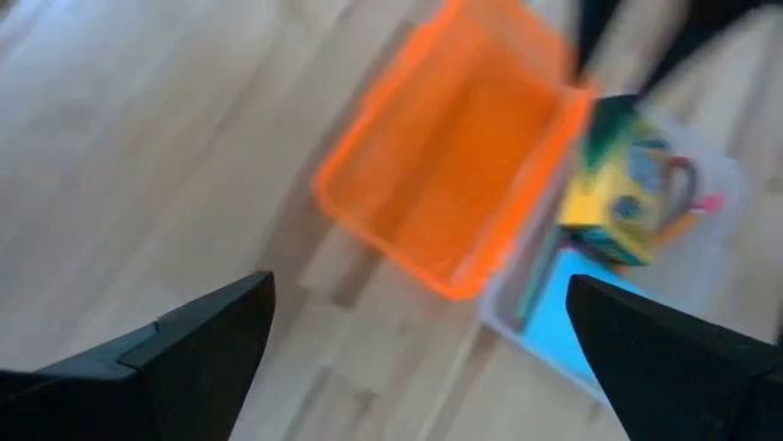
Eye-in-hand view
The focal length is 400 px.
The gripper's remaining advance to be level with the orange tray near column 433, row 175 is 20.5cm.
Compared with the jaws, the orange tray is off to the right.
